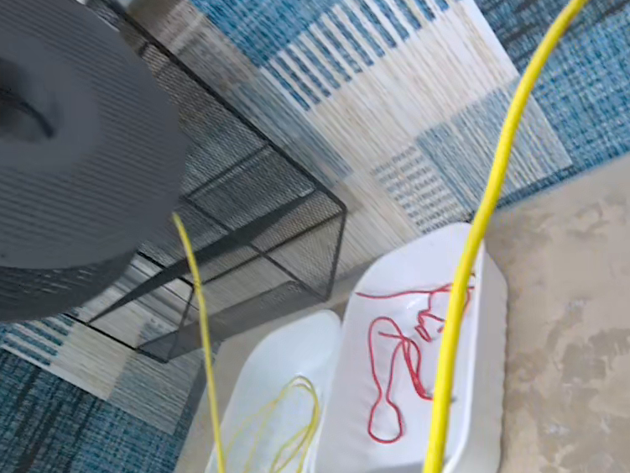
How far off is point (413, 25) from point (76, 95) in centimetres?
29.0

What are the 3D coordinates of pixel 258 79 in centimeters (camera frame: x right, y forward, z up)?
(-5.1, 61.5, 14.7)

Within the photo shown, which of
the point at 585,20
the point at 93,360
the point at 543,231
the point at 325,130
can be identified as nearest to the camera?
the point at 585,20

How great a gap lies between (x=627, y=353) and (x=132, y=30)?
0.483 metres

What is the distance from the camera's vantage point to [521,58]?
50.7 cm

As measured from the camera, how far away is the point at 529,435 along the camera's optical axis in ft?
1.324

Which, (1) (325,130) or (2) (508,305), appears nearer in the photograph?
(2) (508,305)

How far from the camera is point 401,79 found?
563 mm

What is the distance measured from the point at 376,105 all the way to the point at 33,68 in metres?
0.318

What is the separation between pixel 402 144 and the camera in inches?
24.15

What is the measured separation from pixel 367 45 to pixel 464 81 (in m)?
0.097

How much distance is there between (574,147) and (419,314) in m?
0.223

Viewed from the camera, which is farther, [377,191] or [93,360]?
[93,360]

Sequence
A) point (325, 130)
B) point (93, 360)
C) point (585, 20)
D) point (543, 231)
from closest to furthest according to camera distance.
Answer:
point (585, 20), point (543, 231), point (325, 130), point (93, 360)

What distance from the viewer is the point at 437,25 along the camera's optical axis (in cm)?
51.5

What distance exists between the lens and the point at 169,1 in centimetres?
57.8

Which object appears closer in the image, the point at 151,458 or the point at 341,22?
the point at 341,22

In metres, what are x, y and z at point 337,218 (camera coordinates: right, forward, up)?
(0.031, 0.662, 0.017)

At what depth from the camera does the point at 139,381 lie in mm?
887

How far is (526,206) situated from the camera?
560mm

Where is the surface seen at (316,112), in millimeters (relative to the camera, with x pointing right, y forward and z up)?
(8, 620, 120)

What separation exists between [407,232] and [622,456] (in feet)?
1.282

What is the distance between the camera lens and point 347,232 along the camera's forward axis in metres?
0.727
